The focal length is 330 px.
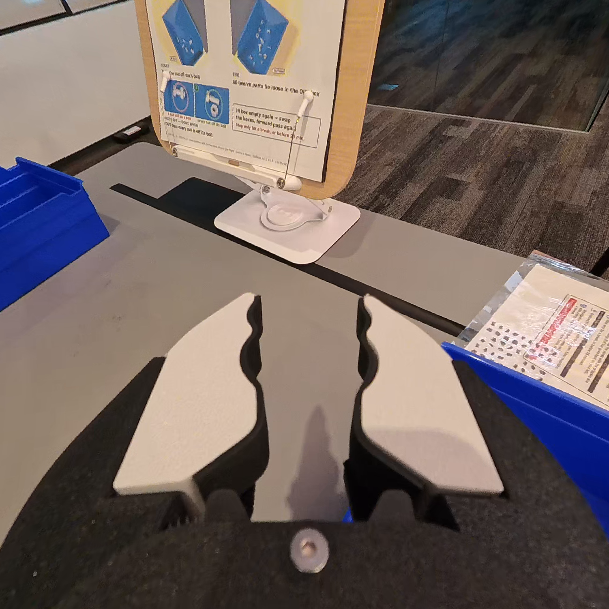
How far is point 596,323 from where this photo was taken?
375 mm

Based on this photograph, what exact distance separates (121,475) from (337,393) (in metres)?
0.314

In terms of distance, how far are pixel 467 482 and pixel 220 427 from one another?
0.167 ft

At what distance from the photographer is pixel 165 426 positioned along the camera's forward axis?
0.232 feet

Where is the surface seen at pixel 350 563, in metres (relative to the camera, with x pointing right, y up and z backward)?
(0.007, -0.038, -0.045)

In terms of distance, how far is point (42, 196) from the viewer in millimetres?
668

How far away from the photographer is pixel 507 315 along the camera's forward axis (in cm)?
39.8

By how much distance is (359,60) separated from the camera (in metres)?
0.315

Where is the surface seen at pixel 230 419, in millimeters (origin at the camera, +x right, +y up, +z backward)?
(-16, -26, -73)

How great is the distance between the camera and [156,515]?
2.14 inches

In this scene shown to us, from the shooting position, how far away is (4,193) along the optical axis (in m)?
0.622

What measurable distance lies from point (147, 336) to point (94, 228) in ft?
0.871

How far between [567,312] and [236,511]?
475 millimetres

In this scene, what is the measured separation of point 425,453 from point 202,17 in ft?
1.631

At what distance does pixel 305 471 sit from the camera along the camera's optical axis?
31.0cm

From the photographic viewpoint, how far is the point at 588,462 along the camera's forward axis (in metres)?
0.247

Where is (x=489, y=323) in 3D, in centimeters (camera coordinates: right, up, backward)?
(22.8, -2.6, -39.3)

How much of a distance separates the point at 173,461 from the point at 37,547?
2.2 centimetres
